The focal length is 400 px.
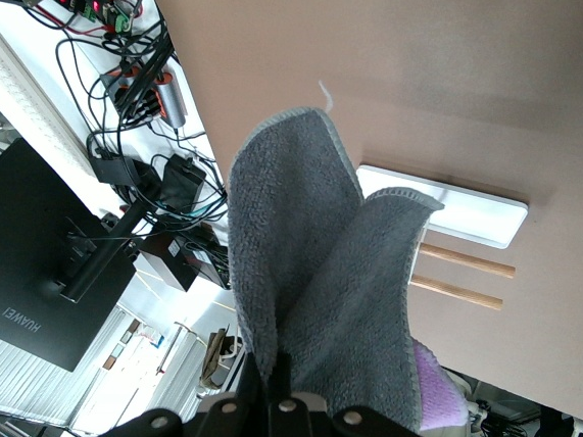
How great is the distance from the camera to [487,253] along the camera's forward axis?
615mm

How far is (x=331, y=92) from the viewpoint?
0.516 meters

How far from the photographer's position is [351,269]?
195 millimetres

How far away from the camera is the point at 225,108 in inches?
25.18

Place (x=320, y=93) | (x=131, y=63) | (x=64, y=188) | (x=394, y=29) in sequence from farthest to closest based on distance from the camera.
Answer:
1. (x=64, y=188)
2. (x=131, y=63)
3. (x=320, y=93)
4. (x=394, y=29)

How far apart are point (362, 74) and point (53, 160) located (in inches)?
35.38

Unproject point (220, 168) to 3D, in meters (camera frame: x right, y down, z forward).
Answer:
(-0.142, -0.098, 0.793)

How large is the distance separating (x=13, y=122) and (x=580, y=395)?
4.742 ft

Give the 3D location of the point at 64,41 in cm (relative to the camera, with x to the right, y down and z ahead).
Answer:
(-38.7, -30.2, 67.9)

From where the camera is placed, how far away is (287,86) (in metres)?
0.542

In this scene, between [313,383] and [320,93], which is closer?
[313,383]

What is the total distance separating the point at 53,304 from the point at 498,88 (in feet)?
3.094

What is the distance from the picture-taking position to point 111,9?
1.832ft

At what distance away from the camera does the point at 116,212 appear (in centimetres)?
119.2

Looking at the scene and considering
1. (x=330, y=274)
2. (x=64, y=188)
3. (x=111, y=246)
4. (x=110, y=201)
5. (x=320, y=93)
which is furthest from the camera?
(x=110, y=201)

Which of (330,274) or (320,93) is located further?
(320,93)

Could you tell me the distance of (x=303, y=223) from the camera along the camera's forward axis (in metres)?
0.201

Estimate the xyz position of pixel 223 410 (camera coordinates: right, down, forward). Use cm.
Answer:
(-2.0, 5.6, 11.4)

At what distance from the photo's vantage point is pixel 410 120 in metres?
0.494

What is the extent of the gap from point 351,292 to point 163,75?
1.818 ft

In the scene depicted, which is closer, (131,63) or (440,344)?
(131,63)

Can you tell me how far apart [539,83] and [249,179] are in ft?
1.180

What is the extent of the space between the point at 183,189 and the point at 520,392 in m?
0.974
